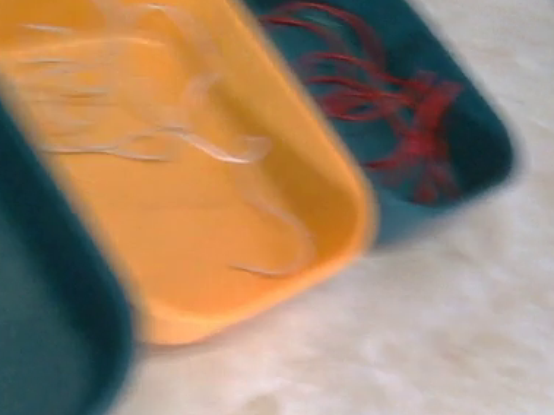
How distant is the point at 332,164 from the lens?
0.350 m

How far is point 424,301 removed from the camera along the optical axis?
399 mm

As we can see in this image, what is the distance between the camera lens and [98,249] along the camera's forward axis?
0.826 ft

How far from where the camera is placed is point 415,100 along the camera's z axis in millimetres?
487

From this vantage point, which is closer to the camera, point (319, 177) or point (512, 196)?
point (319, 177)

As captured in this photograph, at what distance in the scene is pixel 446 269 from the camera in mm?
425

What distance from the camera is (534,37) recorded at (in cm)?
69.1

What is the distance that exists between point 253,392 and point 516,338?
8.53 inches

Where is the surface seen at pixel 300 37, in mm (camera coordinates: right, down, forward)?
(20, -143, 501)

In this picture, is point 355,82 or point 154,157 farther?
point 355,82

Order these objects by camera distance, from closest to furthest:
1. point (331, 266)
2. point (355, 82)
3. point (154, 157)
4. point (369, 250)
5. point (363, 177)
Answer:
point (331, 266), point (363, 177), point (154, 157), point (369, 250), point (355, 82)

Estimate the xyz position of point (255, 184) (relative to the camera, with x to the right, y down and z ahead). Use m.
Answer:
(-0.014, -0.015, 0.390)

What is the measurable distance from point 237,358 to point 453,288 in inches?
7.18

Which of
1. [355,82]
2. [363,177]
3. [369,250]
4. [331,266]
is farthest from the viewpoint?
[355,82]

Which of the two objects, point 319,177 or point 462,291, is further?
point 462,291

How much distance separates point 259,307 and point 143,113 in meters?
0.179

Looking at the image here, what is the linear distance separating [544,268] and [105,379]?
1.222 feet

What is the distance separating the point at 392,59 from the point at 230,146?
0.597 feet

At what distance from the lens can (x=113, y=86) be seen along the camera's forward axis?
15.35 inches

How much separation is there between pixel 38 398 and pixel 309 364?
0.491 ft

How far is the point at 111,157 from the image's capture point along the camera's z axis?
36.0cm

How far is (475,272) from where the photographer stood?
43.5cm

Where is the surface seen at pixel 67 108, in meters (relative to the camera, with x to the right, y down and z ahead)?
(-0.129, -0.060, 0.367)
